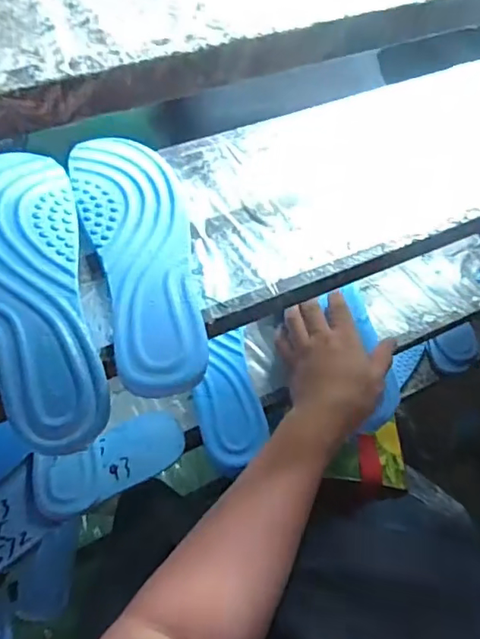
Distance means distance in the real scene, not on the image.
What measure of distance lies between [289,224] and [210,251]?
0.072 m

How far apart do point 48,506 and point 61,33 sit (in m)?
0.402

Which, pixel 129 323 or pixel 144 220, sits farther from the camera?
pixel 144 220

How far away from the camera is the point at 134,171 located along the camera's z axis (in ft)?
1.523

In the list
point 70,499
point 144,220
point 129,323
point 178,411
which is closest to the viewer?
point 129,323

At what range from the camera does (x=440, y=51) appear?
771mm

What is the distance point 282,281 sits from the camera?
15.85 inches

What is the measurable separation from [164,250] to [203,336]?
0.090 meters

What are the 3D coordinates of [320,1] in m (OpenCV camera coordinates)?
(0.038, -0.147, 0.238)

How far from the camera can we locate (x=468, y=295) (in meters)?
0.629

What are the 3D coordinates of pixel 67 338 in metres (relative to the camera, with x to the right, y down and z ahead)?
(-0.116, 0.013, 0.371)

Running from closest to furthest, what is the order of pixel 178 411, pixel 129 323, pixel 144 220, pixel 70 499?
pixel 129 323 → pixel 144 220 → pixel 70 499 → pixel 178 411

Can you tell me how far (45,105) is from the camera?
0.212 m

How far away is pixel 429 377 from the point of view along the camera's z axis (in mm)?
619

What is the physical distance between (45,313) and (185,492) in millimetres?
421

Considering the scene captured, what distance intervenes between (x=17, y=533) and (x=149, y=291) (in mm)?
258

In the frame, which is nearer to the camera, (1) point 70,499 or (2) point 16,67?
(2) point 16,67

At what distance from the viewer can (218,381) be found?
53.3 centimetres

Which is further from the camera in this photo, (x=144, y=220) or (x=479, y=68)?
(x=479, y=68)

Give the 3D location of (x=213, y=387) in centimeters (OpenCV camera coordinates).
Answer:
(-2.5, 6.7, 53.0)

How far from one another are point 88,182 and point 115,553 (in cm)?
47.0

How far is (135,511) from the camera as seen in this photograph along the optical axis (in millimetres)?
699

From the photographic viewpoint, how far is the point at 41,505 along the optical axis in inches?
19.20
